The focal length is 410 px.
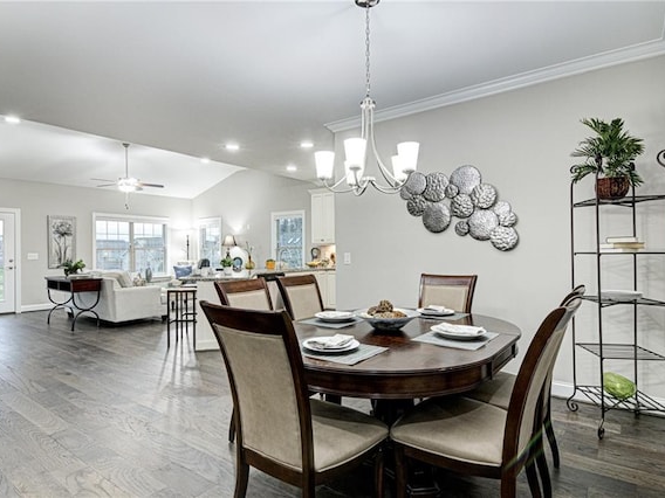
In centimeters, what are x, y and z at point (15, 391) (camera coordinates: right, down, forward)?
(-262, 118, 335)

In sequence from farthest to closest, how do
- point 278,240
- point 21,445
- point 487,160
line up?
1. point 278,240
2. point 487,160
3. point 21,445

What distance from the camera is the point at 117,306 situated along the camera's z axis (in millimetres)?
6166

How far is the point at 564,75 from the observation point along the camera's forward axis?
3.20 metres

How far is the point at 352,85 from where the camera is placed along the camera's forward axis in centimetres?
344

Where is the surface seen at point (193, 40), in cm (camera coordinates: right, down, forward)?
(-90, -135, 265)

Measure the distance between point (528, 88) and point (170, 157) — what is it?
6.65 metres

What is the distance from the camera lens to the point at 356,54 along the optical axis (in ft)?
9.50

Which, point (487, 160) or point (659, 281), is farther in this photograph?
point (487, 160)

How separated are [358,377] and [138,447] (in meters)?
1.68

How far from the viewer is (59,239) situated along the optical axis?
8317 millimetres

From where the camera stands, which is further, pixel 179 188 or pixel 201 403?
pixel 179 188

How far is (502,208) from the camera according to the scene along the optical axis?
3.47 meters

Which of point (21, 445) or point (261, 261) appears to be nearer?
point (21, 445)

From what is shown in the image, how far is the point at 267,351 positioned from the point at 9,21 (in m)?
2.55

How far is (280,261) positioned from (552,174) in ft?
20.6

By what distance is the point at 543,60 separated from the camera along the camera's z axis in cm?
306

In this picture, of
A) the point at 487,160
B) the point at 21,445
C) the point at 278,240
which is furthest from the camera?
the point at 278,240

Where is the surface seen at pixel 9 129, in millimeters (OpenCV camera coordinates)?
(-4843, -1801, 6072)

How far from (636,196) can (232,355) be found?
2.78 metres

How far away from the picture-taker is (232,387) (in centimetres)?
170

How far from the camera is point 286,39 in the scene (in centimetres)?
266

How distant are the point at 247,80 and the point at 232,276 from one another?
275cm
